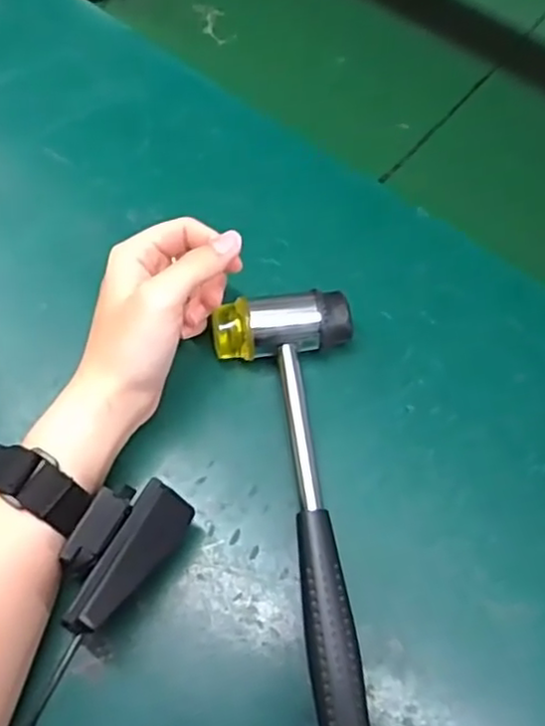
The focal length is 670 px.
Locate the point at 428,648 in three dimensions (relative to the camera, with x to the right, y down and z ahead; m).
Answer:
(0.076, 0.139, 0.335)

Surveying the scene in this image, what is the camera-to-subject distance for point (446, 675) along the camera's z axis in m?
0.332

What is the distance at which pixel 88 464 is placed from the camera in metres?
0.318

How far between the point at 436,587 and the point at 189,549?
12.7 cm

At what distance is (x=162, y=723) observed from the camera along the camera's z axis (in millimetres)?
318

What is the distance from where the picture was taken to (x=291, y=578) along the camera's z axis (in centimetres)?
34.7

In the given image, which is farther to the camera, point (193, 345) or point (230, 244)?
point (193, 345)

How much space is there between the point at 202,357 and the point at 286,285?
0.072 m

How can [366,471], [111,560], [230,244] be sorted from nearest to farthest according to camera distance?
[111,560], [230,244], [366,471]

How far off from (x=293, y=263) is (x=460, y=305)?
108mm

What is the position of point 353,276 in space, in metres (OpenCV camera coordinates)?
(0.051, -0.054, 0.416)

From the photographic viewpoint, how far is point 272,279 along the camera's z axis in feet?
1.377

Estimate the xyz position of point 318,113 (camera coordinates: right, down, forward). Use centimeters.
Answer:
(3.5, -18.7, 48.8)

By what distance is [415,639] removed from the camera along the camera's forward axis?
33.6 cm

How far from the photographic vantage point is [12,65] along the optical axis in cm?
48.7

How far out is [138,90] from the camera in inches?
18.80

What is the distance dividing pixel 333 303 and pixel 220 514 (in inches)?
5.14

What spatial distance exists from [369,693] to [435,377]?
0.169 m

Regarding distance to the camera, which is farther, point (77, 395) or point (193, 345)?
point (193, 345)

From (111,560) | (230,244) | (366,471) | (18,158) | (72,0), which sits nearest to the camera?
(111,560)

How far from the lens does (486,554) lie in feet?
1.160

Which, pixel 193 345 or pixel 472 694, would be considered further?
pixel 193 345

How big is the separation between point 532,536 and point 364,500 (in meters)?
0.092
